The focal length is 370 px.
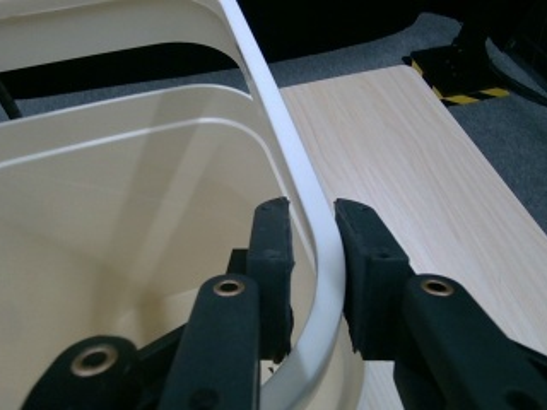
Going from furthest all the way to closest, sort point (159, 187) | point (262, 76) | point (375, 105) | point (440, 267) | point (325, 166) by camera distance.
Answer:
point (375, 105) > point (325, 166) > point (440, 267) > point (159, 187) > point (262, 76)

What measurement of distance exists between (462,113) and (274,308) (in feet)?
5.399

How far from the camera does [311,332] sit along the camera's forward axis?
7.7 centimetres

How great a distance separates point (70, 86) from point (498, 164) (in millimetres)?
1550

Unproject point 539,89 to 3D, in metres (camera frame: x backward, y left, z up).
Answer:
(-1.556, -1.139, 0.494)

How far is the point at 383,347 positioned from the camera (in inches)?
3.04

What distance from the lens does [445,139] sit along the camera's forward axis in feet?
1.873

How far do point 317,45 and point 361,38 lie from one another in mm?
210

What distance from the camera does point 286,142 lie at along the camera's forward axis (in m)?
0.112

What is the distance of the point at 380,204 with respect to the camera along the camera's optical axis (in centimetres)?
50.5

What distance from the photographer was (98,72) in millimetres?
1264

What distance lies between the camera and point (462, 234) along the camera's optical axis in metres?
0.480

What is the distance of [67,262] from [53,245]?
0.78 inches

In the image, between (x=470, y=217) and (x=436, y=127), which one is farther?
(x=436, y=127)

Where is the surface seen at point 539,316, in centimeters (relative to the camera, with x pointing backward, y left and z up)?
(-42.3, -30.9, -13.0)

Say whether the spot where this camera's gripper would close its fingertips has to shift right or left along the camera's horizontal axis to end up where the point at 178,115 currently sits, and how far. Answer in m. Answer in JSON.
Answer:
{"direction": "left", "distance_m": 0.061}

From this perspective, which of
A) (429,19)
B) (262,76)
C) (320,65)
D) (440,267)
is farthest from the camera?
(429,19)

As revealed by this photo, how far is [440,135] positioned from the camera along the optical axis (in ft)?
1.887

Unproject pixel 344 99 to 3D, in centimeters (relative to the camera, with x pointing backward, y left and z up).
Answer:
(-61.5, -11.8, 17.5)

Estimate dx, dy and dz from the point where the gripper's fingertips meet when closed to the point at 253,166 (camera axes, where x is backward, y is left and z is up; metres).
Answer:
(-0.095, 0.021, 0.028)

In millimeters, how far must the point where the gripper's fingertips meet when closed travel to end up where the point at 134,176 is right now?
148

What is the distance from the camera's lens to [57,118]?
0.608ft

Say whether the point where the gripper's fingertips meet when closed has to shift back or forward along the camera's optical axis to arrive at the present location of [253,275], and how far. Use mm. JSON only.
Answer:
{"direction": "back", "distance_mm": 37}

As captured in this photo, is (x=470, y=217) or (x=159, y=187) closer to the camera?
(x=159, y=187)

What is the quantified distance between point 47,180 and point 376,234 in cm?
19.5

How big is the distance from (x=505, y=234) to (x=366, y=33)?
124.9cm

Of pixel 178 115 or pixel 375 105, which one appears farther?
pixel 375 105
